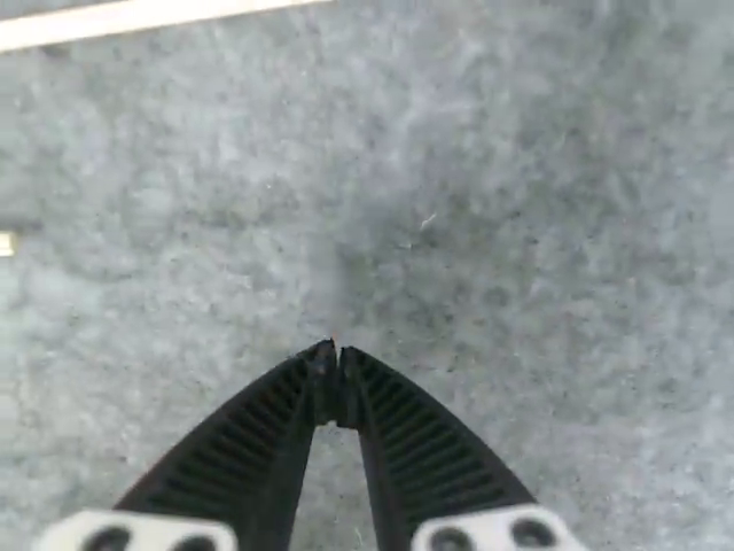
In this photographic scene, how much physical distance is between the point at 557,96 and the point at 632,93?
0.018m

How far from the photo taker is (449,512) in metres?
0.080

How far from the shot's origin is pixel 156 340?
0.130 m

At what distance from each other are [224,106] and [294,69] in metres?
0.018

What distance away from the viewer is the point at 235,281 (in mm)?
128

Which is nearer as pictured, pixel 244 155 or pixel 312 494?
pixel 244 155

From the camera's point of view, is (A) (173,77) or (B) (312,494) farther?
(B) (312,494)

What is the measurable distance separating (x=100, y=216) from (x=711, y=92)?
148 mm

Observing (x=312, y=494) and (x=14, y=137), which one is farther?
(x=312, y=494)

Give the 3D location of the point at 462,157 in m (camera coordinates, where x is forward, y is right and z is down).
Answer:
(0.123, 0.020, -0.028)

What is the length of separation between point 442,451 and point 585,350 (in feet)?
0.210

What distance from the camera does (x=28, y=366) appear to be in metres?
0.130

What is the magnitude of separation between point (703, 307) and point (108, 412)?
0.519 feet

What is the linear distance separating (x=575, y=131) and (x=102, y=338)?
0.126 m

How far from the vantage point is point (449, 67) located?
4.67 inches

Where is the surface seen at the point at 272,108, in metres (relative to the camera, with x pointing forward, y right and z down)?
(0.119, -0.024, -0.038)

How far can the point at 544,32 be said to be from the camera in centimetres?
11.8

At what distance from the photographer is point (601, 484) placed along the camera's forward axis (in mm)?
150

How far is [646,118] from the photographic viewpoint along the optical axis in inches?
4.87

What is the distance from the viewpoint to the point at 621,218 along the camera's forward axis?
0.425 ft

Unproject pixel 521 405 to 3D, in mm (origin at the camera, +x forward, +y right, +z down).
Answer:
(141, 39, 35)
